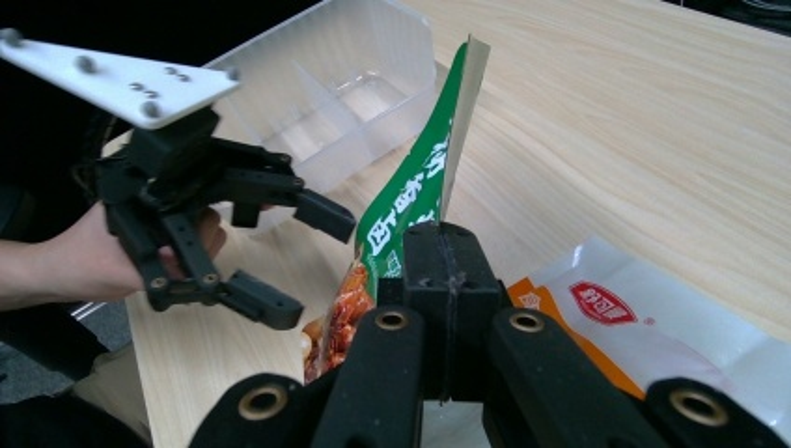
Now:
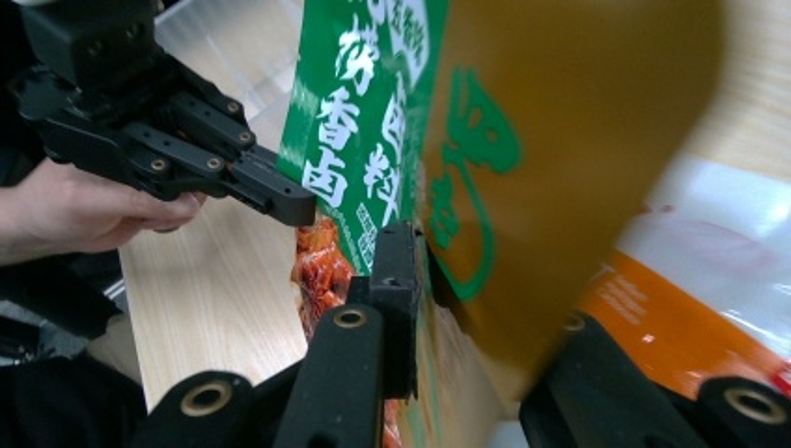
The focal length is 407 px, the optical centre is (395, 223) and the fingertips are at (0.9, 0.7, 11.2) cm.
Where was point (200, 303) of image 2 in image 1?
[210, 353]
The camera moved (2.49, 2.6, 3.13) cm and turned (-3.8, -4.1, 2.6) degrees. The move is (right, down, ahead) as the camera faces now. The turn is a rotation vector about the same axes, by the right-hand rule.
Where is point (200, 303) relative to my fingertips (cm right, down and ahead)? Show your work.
In image 1: (210, 353)
Lens distortion: small
Without the rotation = (210, 353) rotated by (3.8, 4.1, -2.6) degrees = (252, 328)
Shift in x = 252 - 200 = 52 px
Pixels from centre = 252 - 395 = -143 px
Depth = (focal length * move right - pixels from centre * move ahead) / shift = (407 * 2.49 - (-143) * 3.13) / 52 = (1013.43 - (-447.59)) / 52 = 1461.02 / 52 = 28.1 cm
Right of the camera = (x - centre x) * depth / focal length = (200 - 395) * 28.1 / 407 = -13.5 cm
Down from the camera = (y - centre y) * depth / focal length = (303 - 223) * 28.1 / 407 = 5.5 cm
Offset = (right, down, depth) - fingertips = (-13.5, 5.5, 28.1) - (0.9, 0.7, 11.2) = (-14.4, 4.8, 16.9) cm
If I closed now, would that point be between the fingertips? no
